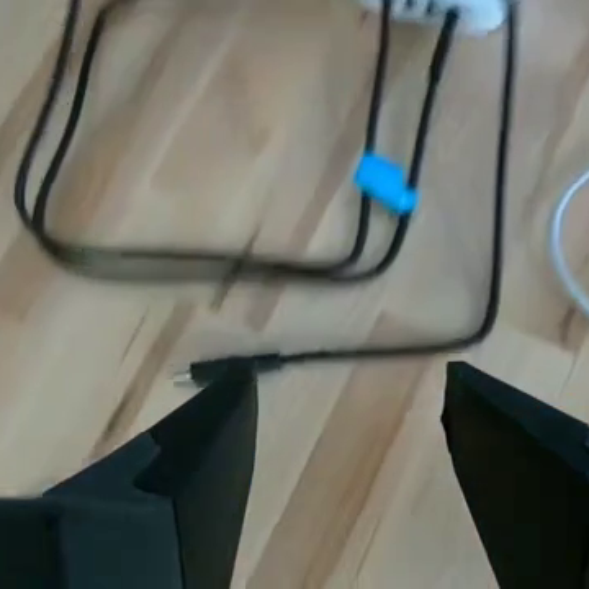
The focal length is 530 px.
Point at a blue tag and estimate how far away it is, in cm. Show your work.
Location: (385, 182)
Endpoints: (358, 163), (416, 203)
Apparent size = sqrt((416 - 358)^2 + (203 - 163)^2) = 70 px
Physical size: about 3.3 cm
Distance from the camera = focal length * physical size / apparent size = 530 * 3.3 / 70 = 25.0 cm
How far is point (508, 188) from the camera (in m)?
0.251
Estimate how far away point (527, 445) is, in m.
0.073
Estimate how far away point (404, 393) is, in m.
0.234
